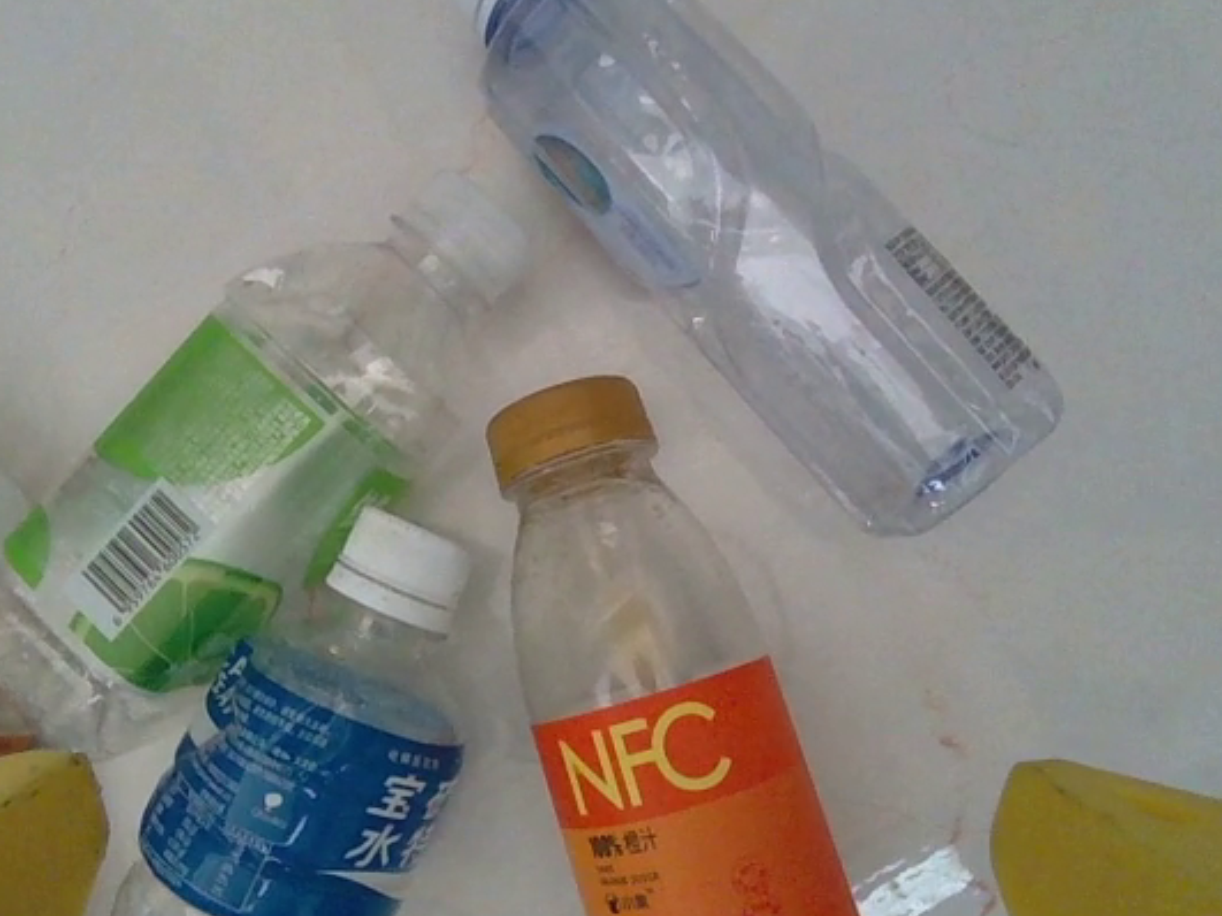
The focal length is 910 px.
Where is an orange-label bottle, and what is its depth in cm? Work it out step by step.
Position in the image: (709, 878)
Opposite edges: (588, 910), (830, 838)
Apparent size = √((830 − 588)² + (910 − 838)²) = 252 px
True size ≈ 5.3 cm
Depth = focal length × true size ÷ apparent size = 910 × 5.3 ÷ 252 = 19.1 cm
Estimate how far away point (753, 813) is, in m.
0.18
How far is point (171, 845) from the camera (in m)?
0.18
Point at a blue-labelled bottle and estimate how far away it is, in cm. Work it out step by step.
Position in the image: (864, 348)
Opposite edges: (648, 285), (814, 132)
Apparent size = √((814 − 648)² + (285 − 132)²) = 226 px
True size ≈ 5.1 cm
Depth = focal length × true size ÷ apparent size = 910 × 5.1 ÷ 226 = 20.5 cm
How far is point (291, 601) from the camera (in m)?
0.21
